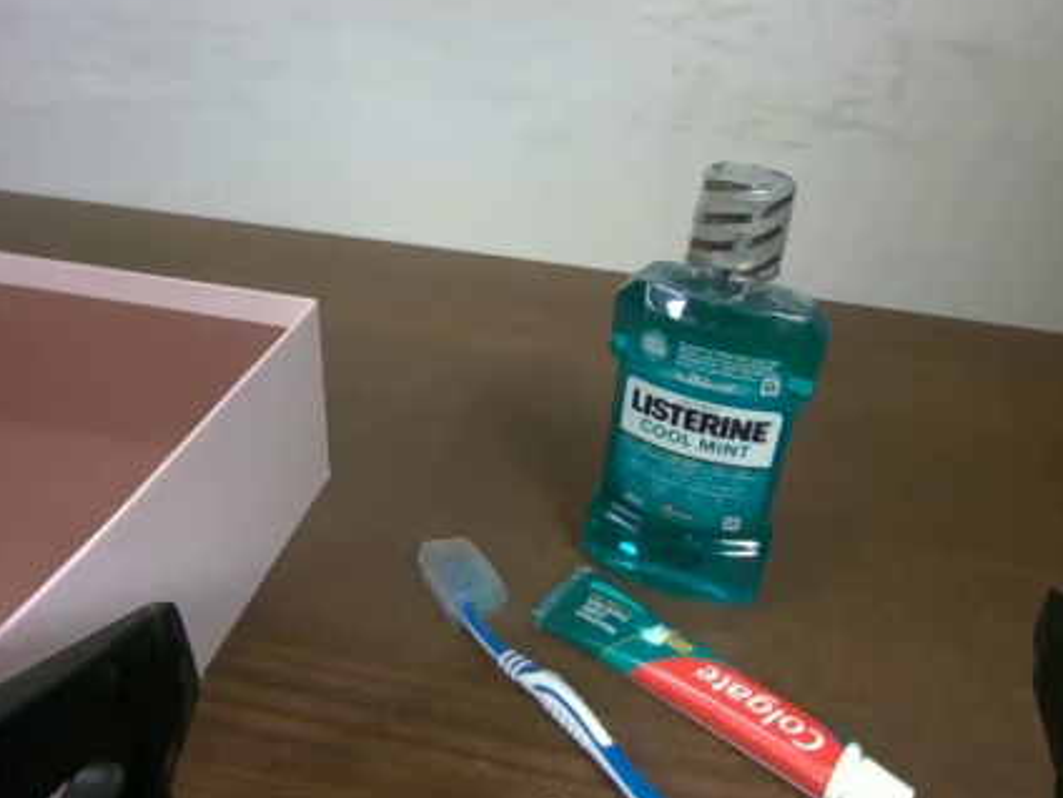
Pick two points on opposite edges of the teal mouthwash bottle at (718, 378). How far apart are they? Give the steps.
Actual size ≈ 7.1 cm
Opposite edges: (613, 352), (806, 400)
Size in pixels = √((806 − 613)² + (400 − 352)²) = 199 px
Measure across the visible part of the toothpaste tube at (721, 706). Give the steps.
Actual size ≈ 2.1 cm
Opposite edges: (708, 727), (742, 675)
Size in pixels = √((742 − 708)² + (727 − 675)²) = 62 px
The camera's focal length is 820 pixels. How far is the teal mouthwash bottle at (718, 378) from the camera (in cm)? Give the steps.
Depth = focal length × actual size / size in pixels = 820 × 7.1 / 199 = 29.3 cm
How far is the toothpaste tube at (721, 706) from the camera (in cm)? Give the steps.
Depth = focal length × actual size / size in pixels = 820 × 2.1 / 62 = 27.8 cm
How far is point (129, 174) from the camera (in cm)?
63.9
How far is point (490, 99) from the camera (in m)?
0.582
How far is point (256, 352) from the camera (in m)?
0.351
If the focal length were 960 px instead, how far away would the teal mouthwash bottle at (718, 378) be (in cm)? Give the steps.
Depth = focal length × actual size / size in pixels = 960 × 7.1 / 199 = 34.3 cm
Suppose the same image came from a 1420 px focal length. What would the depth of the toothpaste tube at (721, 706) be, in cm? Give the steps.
Depth = focal length × actual size / size in pixels = 1420 × 2.1 / 62 = 48.1 cm
